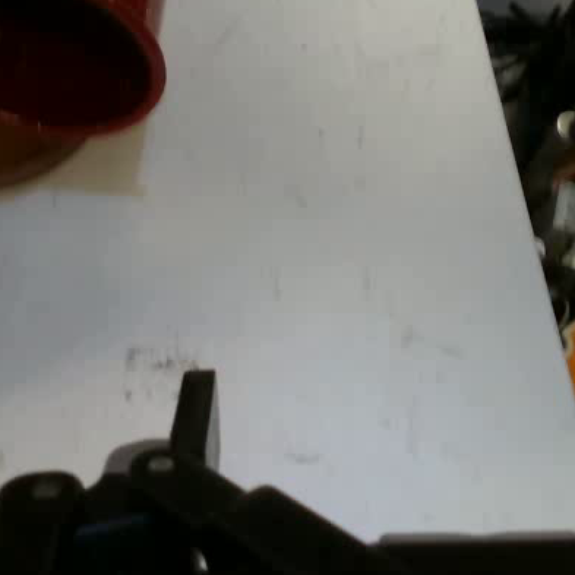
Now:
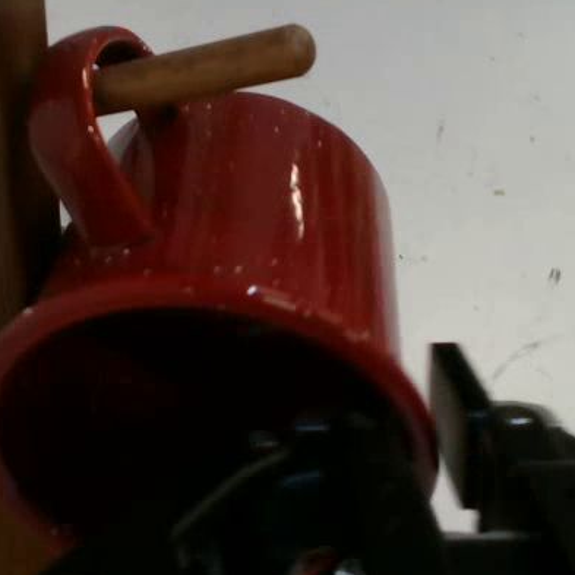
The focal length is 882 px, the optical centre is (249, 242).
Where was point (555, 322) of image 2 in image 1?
out of view
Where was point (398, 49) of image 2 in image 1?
out of view
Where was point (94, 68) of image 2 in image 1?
out of view
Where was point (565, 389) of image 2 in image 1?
out of view
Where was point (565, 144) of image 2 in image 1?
out of view
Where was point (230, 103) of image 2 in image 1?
out of view
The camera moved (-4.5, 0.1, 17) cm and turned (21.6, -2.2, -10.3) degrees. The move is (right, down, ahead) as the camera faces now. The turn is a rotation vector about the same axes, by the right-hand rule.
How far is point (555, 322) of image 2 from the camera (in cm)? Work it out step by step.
In image 1: out of view, so can't triangulate
Depth ≈ 34.6 cm
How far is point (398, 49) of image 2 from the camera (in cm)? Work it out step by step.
In image 1: out of view, so can't triangulate
Depth ≈ 47.3 cm
